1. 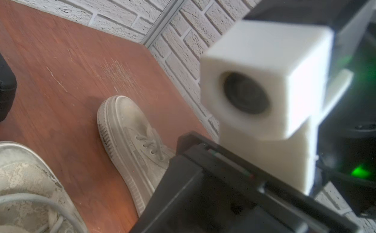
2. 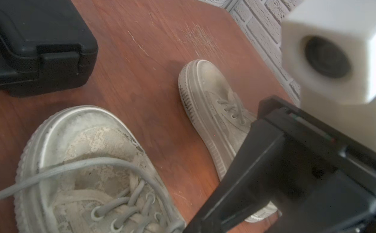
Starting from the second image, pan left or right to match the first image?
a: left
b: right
b
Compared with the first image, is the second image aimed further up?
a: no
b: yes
a
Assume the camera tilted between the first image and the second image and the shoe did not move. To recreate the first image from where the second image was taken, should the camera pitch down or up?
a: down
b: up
b
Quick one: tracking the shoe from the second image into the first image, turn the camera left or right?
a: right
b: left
b
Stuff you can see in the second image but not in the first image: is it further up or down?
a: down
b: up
a
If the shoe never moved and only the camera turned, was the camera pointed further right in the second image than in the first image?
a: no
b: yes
a
